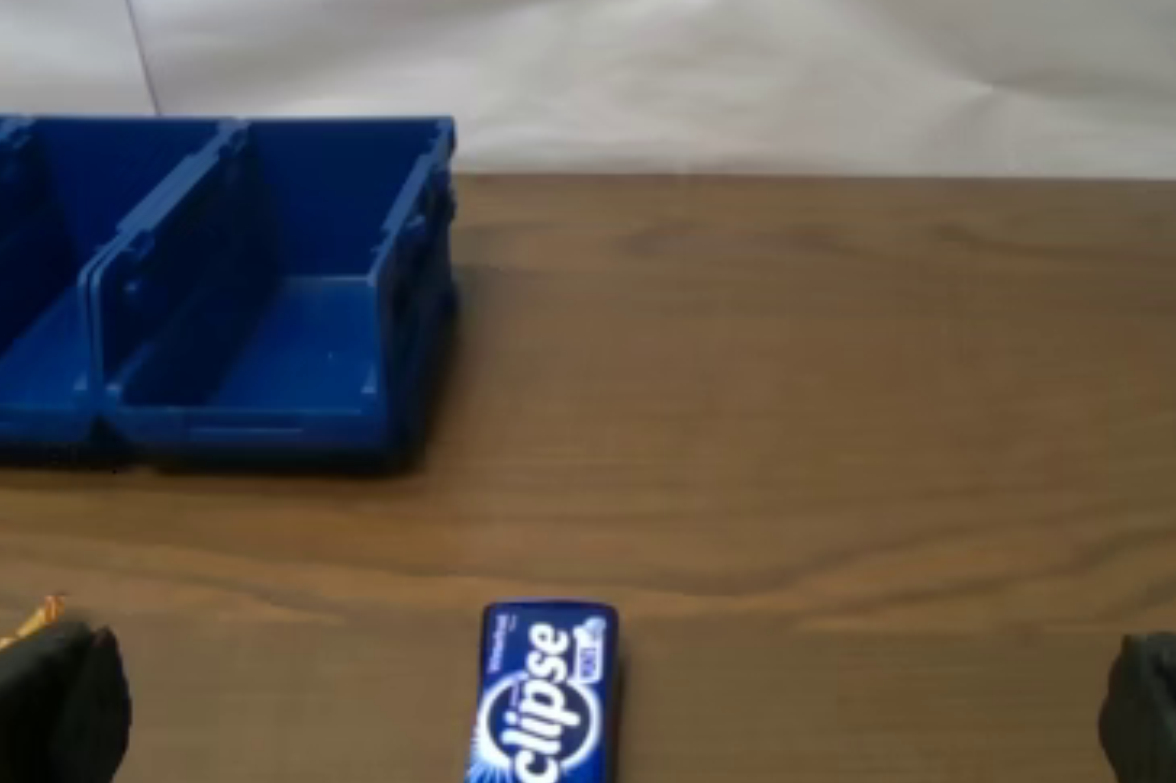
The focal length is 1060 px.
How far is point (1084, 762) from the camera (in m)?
0.277
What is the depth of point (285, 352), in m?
0.441
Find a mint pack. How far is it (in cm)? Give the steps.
Pixel: (539, 736)
Opposite edges: (472, 739), (613, 739)
Size in the image = 613 - 472 = 141 px
Physical size ≈ 3.5 cm
Depth = focal length × physical size / size in the image = 1060 × 3.5 / 141 = 26.3 cm
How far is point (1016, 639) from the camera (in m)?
0.314
